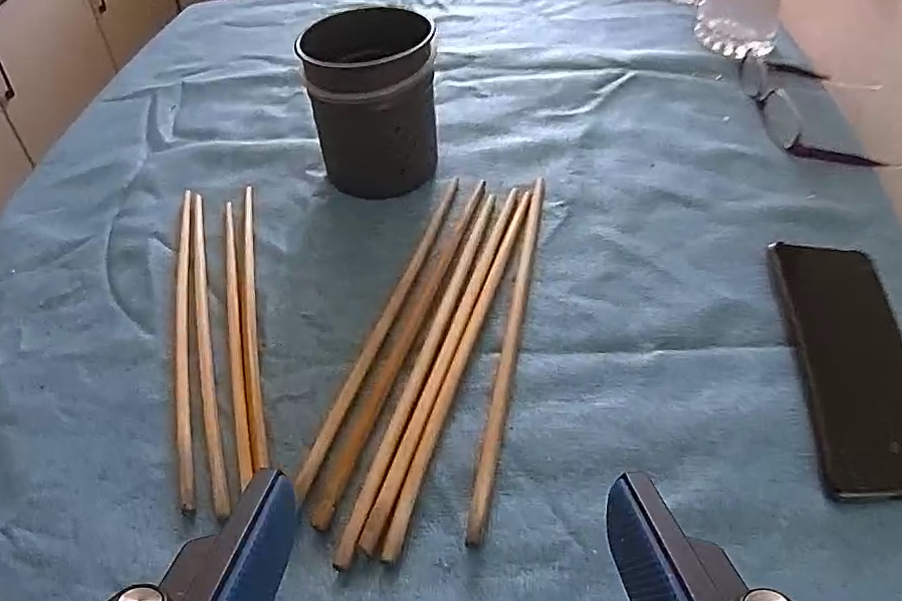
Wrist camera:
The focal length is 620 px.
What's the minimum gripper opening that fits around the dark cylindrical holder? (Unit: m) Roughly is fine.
Just about 0.07 m.

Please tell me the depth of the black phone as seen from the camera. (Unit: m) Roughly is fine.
0.27 m or so.

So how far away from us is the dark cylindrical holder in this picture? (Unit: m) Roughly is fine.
Its depth is about 0.32 m.

